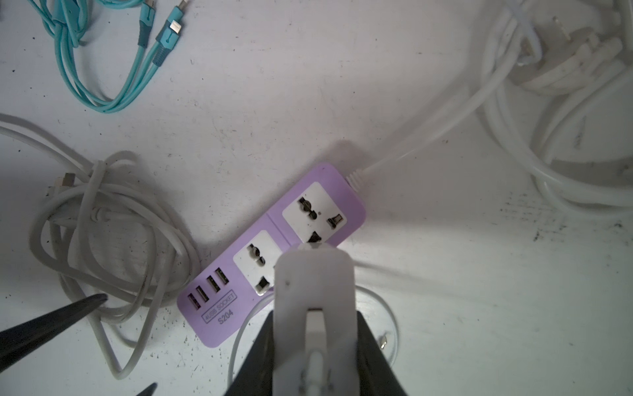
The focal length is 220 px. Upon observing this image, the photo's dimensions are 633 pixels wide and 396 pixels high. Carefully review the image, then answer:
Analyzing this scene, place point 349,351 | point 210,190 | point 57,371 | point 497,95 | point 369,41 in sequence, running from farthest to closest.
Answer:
1. point 57,371
2. point 210,190
3. point 369,41
4. point 497,95
5. point 349,351

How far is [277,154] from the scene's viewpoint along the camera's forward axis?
185 mm

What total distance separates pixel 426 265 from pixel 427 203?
0.044 meters

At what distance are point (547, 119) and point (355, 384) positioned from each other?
197 mm

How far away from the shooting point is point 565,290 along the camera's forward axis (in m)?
0.155

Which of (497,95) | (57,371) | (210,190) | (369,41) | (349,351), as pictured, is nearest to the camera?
(349,351)

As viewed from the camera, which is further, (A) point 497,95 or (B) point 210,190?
(B) point 210,190

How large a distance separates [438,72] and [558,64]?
0.062 meters

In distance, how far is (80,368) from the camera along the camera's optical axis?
0.233m

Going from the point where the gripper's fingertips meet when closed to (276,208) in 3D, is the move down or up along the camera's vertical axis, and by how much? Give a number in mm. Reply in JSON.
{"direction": "up", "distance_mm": 41}

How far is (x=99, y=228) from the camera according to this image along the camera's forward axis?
22.1 centimetres

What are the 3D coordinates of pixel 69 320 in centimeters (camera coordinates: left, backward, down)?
(13.6, -12.2, 6.5)

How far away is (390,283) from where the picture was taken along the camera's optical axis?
0.175 m

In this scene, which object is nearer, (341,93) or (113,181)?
(341,93)

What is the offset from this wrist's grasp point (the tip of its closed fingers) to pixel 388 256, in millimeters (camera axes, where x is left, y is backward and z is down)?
(-58, -80, -5)

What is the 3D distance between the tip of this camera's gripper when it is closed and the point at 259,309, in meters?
0.085

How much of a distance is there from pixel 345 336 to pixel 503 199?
0.156 metres

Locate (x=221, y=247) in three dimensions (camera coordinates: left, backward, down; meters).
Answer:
(0.085, -0.199, 0.044)

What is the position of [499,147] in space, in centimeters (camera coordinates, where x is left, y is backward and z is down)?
(-13.1, -15.7, -3.1)

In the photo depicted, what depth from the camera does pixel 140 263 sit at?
214mm

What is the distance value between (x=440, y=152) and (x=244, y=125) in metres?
0.156

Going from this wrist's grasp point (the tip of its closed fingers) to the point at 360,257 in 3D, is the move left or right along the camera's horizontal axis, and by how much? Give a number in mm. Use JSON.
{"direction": "right", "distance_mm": 37}

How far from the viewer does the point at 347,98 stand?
0.568 feet

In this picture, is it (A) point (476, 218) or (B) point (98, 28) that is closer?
(A) point (476, 218)

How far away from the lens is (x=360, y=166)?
0.174m

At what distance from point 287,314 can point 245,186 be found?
13.4 cm

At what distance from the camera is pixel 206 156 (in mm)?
196
